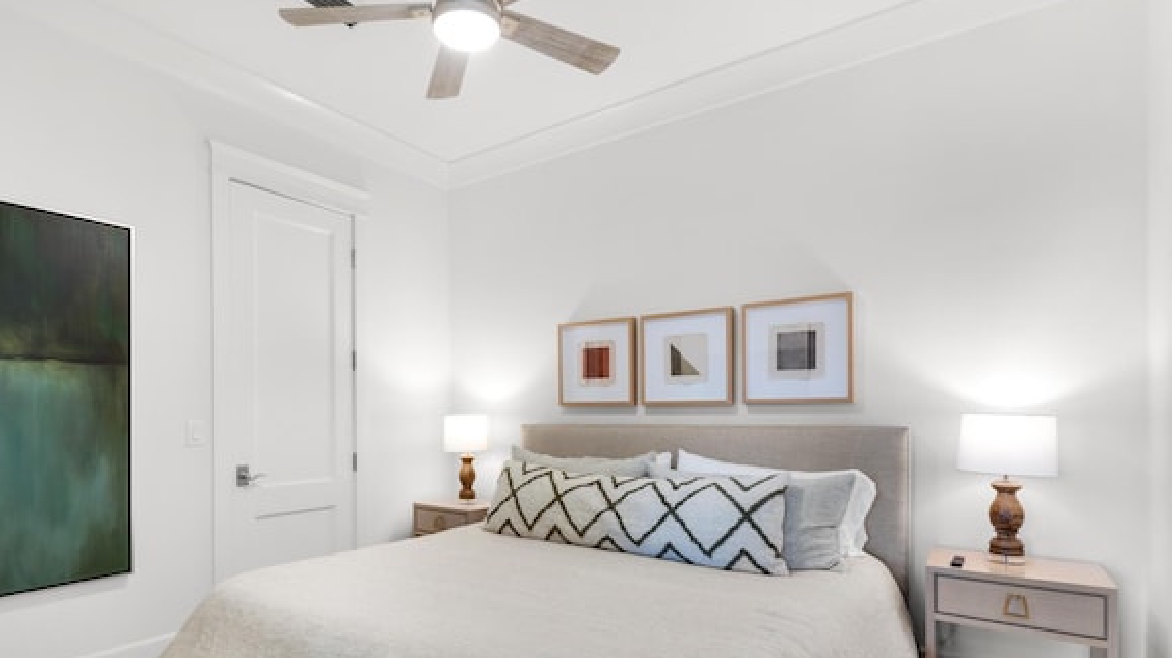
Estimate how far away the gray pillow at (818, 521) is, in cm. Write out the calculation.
Edge pixels: (818, 473), (818, 570)
Real size ~ 34.6 cm
Size in pixels = 570 - 473 = 97 px
Focal length ~ 650 px
Depth = focal length * real size / size in pixels = 650 * 34.6 / 97 = 231.9 cm
